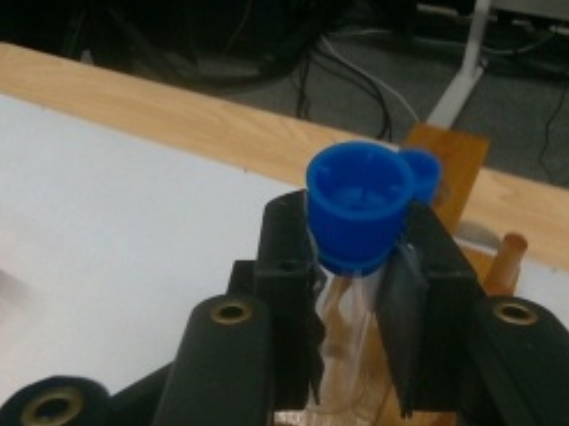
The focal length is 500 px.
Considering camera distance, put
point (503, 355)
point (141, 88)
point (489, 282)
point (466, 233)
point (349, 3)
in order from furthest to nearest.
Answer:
point (349, 3) → point (141, 88) → point (466, 233) → point (489, 282) → point (503, 355)

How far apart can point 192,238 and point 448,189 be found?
16.1cm

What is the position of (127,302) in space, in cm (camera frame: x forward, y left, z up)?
(27.2, 8.4, -4.8)

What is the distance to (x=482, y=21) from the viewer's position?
56.44 inches

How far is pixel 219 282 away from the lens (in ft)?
0.916

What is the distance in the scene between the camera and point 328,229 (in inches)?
2.96

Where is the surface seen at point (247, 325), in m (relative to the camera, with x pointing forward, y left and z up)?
(0.066, 0.005, -0.015)

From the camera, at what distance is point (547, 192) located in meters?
0.349

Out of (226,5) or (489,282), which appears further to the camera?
(226,5)

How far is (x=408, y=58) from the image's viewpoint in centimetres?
172.7

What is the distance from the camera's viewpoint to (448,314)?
0.073m

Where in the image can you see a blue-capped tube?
(358, 210)

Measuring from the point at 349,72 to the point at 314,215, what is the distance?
1.682 meters

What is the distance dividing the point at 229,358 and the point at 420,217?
0.155 ft

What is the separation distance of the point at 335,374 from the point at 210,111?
370 mm

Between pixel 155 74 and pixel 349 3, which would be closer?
pixel 155 74

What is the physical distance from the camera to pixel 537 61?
1.679 meters

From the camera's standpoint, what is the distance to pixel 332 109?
1525mm
